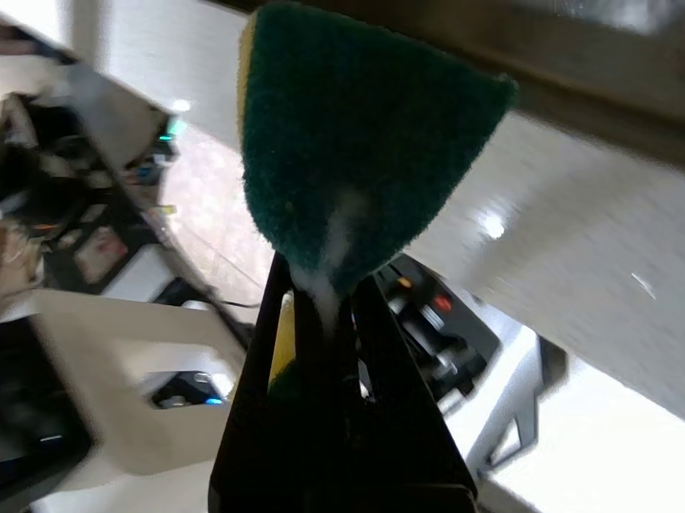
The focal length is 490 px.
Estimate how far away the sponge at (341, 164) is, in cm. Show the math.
Actual size: about 4.2 cm
Opposite edges: (239, 123), (442, 205)
Size in pixels = sqrt((442 - 239)^2 + (205 - 123)^2) = 219 px
Distance = focal length * actual size / size in pixels = 490 * 4.2 / 219 = 9.4 cm
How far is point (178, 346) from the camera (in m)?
0.415
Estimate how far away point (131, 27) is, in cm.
47.1
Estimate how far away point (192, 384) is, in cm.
52.1
